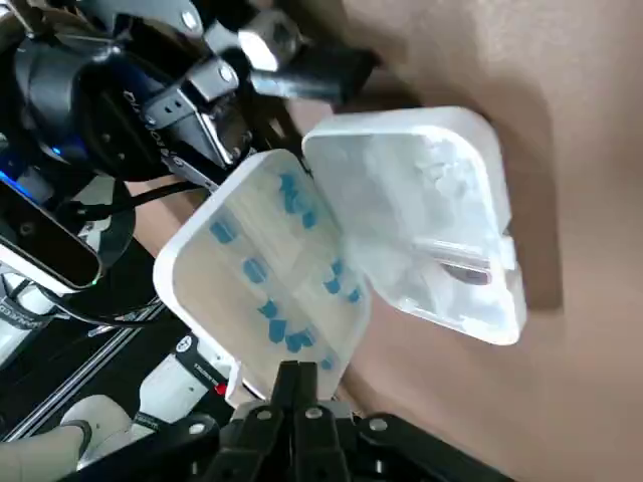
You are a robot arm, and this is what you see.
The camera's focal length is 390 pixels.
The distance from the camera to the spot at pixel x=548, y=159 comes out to 0.114 metres.
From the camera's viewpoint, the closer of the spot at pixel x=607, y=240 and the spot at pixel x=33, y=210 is the spot at pixel x=607, y=240.
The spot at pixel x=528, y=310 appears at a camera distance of 0.171 metres.
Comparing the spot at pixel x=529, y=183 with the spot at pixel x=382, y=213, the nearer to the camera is the spot at pixel x=529, y=183.
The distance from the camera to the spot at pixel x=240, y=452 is 0.085 metres.
